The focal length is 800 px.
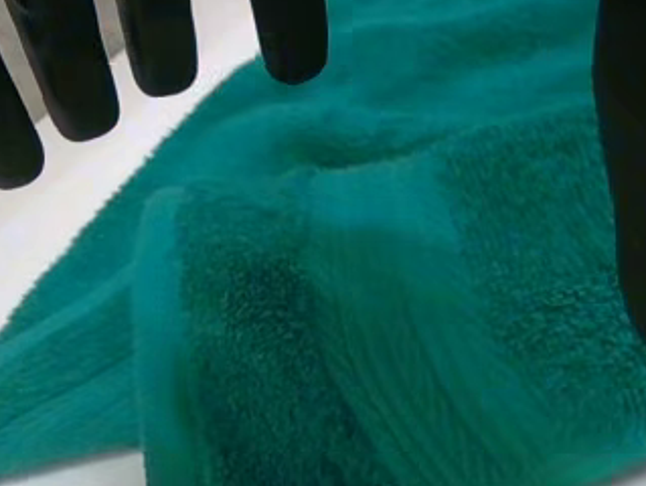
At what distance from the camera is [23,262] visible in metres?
0.420

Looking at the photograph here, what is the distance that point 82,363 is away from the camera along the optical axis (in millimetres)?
274

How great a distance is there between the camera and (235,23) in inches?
22.39

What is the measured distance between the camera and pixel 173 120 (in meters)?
0.476

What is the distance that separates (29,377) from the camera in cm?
27.6

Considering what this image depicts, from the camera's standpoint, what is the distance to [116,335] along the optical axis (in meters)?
0.275

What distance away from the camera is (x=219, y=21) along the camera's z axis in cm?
59.7
